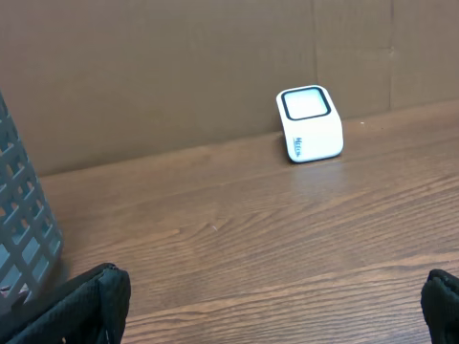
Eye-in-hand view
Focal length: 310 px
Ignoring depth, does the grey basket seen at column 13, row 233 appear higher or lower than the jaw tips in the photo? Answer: higher
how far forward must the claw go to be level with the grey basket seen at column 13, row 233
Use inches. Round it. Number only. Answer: 6
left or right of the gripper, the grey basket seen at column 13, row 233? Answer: left
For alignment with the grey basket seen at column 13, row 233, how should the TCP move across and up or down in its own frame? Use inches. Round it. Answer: left 9, down 4
